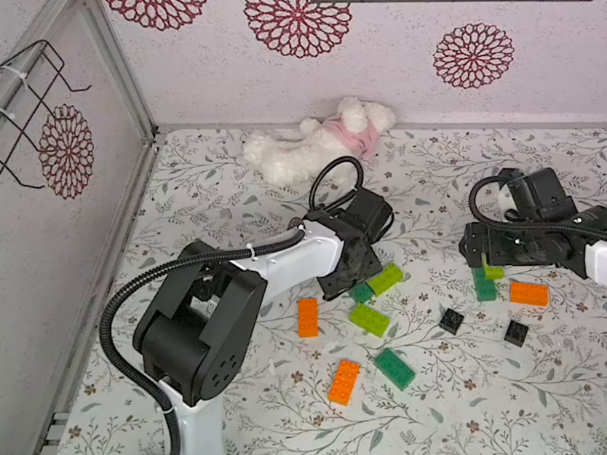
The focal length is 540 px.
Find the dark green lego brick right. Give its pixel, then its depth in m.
(486, 287), 0.967 m
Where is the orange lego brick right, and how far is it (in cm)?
(522, 293), 95.9 cm
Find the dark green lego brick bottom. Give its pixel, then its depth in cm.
(394, 369), 87.1 cm
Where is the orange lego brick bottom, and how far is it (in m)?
(341, 389), 0.851 m
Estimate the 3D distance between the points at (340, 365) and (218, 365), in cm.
40.6
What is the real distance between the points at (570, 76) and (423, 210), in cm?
44.4
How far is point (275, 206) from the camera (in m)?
1.105
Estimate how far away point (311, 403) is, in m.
0.856
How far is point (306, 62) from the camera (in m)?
1.148
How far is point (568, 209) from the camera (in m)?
0.694
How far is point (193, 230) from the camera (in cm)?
106.4
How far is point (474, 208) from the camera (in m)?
0.738
